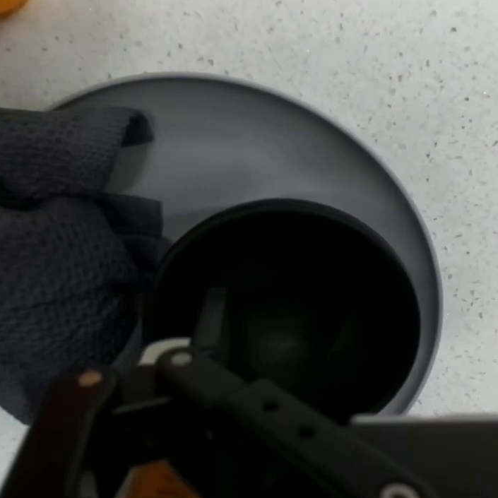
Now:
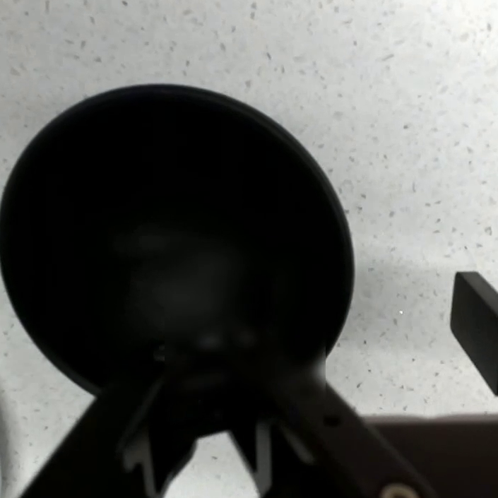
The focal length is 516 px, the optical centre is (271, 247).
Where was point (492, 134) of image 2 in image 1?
out of view
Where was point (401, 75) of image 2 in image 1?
out of view
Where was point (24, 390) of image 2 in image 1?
[445, 216]
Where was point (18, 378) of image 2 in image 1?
[440, 204]
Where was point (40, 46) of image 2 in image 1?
out of view
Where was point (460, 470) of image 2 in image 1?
on the gripper
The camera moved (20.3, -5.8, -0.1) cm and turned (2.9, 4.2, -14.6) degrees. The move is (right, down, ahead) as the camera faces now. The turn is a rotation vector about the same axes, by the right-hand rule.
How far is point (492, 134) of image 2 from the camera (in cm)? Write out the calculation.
Same point in image 1: out of view, so can't triangulate
Depth by eye ≈ 20.8 cm
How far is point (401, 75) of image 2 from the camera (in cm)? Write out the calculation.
Same point in image 1: out of view, so can't triangulate
Depth by eye ≈ 20.4 cm
